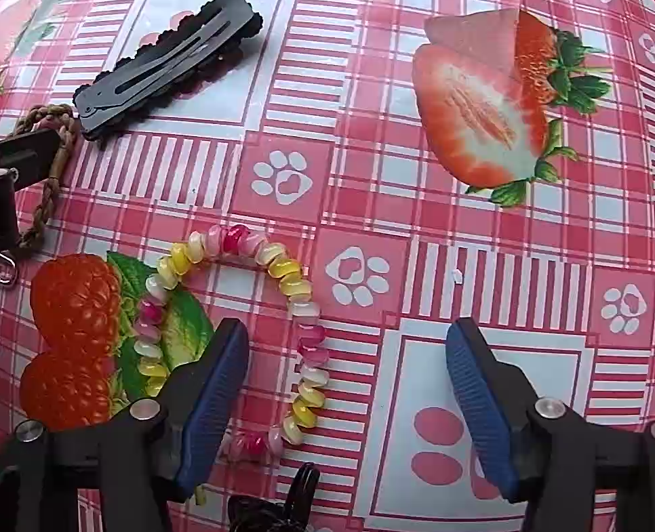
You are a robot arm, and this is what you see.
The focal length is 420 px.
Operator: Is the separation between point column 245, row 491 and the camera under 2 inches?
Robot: No
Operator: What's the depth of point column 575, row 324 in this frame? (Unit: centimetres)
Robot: 12.5 centimetres
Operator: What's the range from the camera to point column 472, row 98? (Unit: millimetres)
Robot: 135 millimetres
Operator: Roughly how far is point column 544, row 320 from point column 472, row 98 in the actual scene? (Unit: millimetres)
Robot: 82 millimetres
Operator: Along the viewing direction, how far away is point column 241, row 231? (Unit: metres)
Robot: 0.129 metres
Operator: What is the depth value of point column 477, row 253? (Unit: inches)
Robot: 5.1 inches
